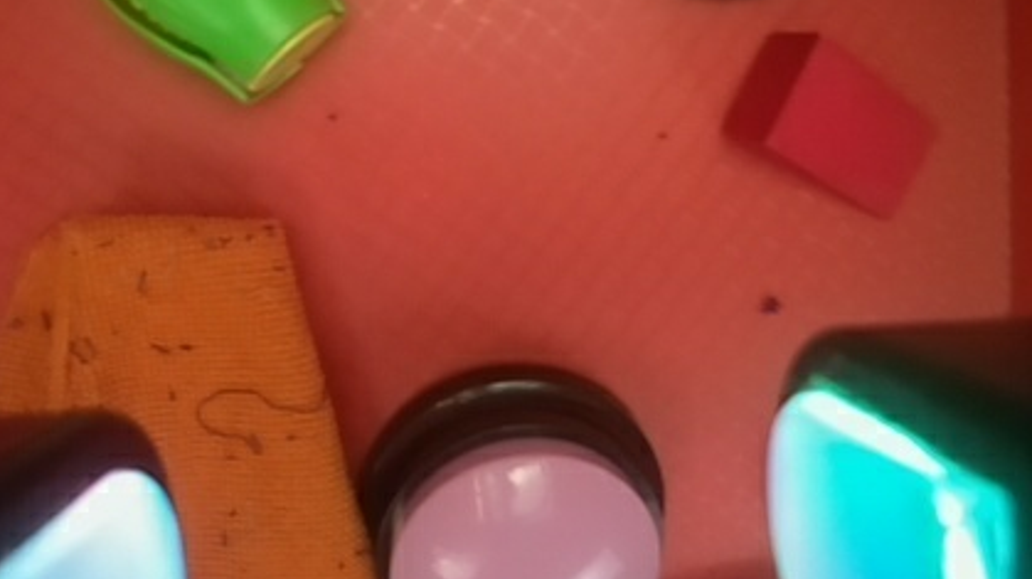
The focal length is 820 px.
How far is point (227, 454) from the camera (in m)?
0.196
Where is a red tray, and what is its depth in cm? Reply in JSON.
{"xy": [503, 176], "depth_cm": 21.0}
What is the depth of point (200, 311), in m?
0.188
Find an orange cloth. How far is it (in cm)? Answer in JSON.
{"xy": [168, 323], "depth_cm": 18.7}
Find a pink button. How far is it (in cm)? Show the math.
Pixel: (525, 553)
Edge pixels: (390, 560), (658, 560)
Apparent size = 658 - 390 = 268 px
True size ≈ 6.7 cm
Depth = focal length × true size / apparent size = 820 × 6.7 / 268 = 20.5 cm
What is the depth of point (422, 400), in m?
0.214
